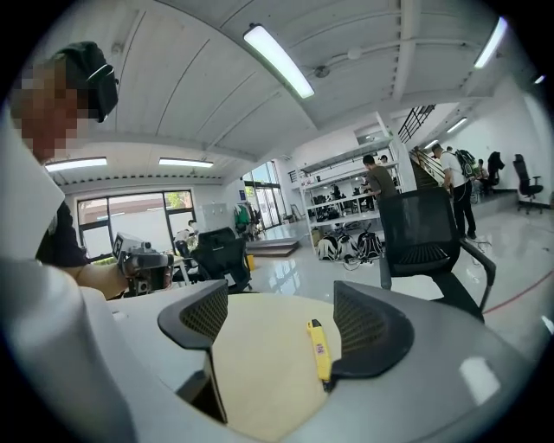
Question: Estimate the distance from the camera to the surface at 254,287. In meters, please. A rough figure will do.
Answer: Somewhere near 1.9 m.

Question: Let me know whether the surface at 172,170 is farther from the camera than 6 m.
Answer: No.

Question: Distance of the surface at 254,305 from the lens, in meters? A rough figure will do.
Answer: Close to 0.4 m.

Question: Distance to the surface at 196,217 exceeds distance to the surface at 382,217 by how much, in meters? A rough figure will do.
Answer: Looks like 3.2 m.

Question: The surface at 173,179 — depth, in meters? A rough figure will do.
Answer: I'd say 3.2 m.

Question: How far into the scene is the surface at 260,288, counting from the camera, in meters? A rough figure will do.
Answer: Around 1.8 m.

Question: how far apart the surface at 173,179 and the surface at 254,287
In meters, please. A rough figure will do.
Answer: That's roughly 3.8 m.

